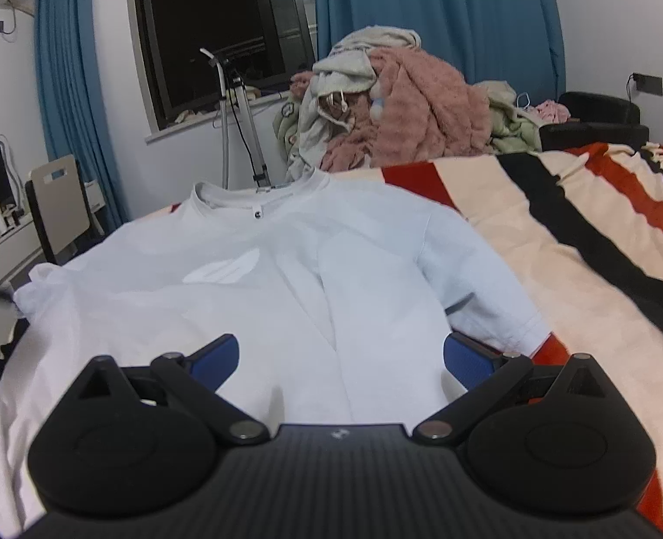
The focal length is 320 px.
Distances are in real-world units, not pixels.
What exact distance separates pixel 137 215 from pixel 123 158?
361 millimetres

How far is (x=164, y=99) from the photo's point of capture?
4.796ft

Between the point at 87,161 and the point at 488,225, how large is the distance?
194.9 cm

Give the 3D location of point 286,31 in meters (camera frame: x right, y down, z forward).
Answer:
(-0.254, -1.271, 1.372)

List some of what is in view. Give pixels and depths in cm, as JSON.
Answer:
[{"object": "striped bed blanket", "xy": [575, 260], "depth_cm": 27.8}, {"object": "garment steamer stand", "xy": [249, 128], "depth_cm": 122.4}, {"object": "white short-sleeved T-shirt", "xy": [293, 295], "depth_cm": 27.5}]

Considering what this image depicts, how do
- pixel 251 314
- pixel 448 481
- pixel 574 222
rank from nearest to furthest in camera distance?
pixel 448 481
pixel 251 314
pixel 574 222

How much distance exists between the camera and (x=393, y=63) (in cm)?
89.5

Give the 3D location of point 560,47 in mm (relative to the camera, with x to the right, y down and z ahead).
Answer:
(1334, -1295, 1183)

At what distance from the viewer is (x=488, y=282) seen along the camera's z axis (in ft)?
0.745

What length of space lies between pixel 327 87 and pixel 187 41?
3.479ft

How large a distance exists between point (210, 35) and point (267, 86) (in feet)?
1.579

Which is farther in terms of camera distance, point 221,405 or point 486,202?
point 486,202

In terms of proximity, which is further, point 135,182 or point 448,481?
point 135,182

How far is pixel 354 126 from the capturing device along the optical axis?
1.056 m

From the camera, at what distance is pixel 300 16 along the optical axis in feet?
4.336

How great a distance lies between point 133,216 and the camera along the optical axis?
167.0cm

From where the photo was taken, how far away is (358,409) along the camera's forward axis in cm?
16.5

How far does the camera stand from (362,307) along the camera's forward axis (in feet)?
0.770
